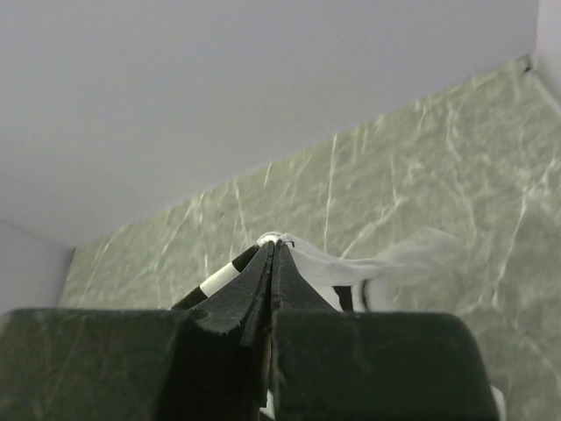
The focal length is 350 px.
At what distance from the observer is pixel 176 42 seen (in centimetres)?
52.1

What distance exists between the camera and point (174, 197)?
0.82m

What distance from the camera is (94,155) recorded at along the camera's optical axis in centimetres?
69.8

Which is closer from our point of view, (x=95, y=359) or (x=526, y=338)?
(x=95, y=359)

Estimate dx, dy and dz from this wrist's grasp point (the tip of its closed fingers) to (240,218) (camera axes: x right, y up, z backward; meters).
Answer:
(-0.090, -0.002, -0.554)

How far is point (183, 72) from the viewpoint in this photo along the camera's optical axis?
1.849 feet

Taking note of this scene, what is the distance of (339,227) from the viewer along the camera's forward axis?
1.913 ft

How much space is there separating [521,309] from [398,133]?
341mm

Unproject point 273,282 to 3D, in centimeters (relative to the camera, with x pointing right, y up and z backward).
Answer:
(-0.4, -2.2, -10.0)

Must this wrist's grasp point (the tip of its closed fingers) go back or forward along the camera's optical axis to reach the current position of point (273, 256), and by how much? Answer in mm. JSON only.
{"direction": "back", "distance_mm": 22}

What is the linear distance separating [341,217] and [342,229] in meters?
0.02

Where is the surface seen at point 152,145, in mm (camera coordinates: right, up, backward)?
(-270, 127, -686)

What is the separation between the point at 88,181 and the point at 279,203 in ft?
1.44

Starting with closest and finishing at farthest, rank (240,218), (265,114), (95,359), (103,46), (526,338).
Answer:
(95,359), (526,338), (103,46), (265,114), (240,218)

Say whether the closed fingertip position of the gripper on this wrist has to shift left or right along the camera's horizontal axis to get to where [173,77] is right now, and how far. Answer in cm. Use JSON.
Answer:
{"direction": "left", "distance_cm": 18.3}

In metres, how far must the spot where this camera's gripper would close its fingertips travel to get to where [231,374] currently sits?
0.09

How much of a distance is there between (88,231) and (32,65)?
1.618 ft

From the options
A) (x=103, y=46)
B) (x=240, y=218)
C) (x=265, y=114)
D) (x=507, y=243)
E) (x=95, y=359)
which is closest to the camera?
(x=95, y=359)

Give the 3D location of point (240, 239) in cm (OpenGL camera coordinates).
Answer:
(-9.1, -6.1, -67.6)

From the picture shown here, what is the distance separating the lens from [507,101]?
54.9cm

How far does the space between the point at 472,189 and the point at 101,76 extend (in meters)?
0.61

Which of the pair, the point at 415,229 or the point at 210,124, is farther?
the point at 210,124

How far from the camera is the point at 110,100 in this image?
0.59 m

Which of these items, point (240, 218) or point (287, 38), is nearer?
point (287, 38)

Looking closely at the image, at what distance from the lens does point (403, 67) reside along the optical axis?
58.4 cm

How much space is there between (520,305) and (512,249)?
0.07 m

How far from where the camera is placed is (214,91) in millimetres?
598
